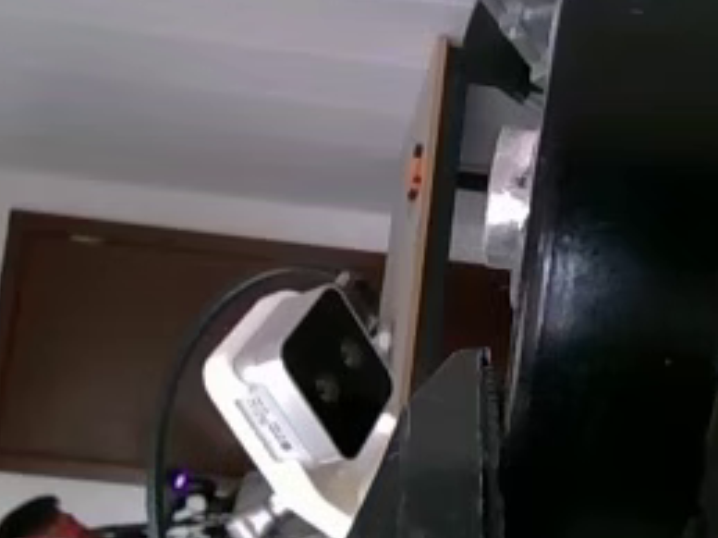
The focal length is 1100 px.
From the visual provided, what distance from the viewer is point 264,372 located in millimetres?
298

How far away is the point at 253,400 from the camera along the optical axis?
0.30 meters

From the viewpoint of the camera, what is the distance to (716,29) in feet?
0.24

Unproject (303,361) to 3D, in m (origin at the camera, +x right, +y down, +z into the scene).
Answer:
(-0.015, 0.026, 0.306)

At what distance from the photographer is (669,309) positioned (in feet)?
0.23

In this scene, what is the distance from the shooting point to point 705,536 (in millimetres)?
71

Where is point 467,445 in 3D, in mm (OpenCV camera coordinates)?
(8, 13, 82)

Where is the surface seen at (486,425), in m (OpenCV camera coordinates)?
(0.010, 0.012, 0.086)

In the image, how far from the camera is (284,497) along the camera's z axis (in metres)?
0.31

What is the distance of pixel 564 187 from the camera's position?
71 mm

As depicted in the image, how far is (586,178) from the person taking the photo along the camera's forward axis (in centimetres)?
7.1

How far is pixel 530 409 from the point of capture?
0.243 ft
